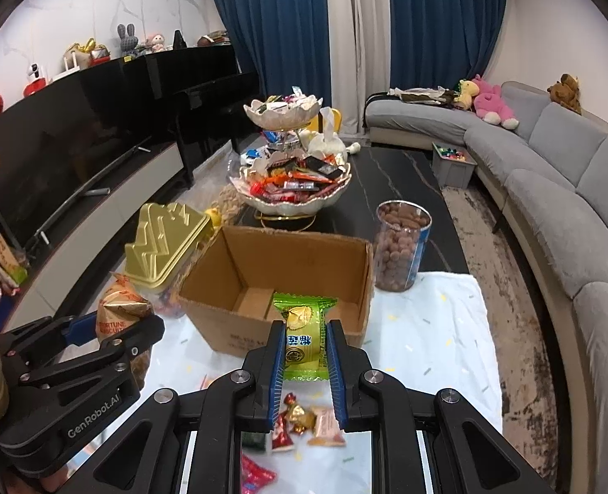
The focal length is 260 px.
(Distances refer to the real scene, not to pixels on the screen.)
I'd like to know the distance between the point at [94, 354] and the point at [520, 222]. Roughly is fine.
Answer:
The actual distance between the point at [94, 354] and the point at [520, 222] is close to 134 centimeters.
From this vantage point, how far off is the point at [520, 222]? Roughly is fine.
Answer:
The camera's distance to the point at [520, 222] comes out to 85 centimeters.
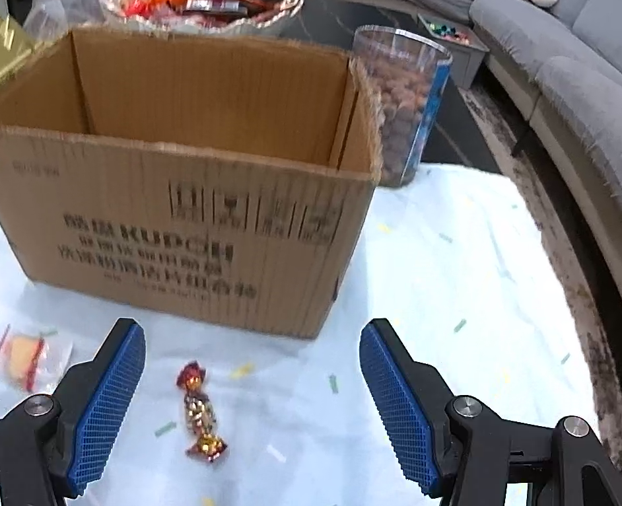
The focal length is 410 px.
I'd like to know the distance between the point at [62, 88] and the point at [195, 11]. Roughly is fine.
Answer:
The actual distance between the point at [62, 88] and the point at [195, 11] is close to 23 centimeters.
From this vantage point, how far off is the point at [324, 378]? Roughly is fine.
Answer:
The camera's distance to the point at [324, 378] comes out to 27 centimeters.
